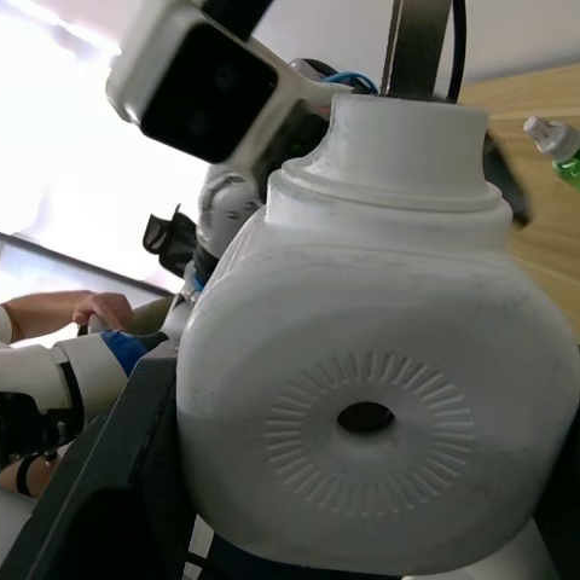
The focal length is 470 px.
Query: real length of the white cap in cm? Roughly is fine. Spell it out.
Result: Four centimetres
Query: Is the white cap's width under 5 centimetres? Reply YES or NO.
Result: YES
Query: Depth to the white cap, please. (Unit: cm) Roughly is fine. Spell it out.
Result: Thirty-six centimetres
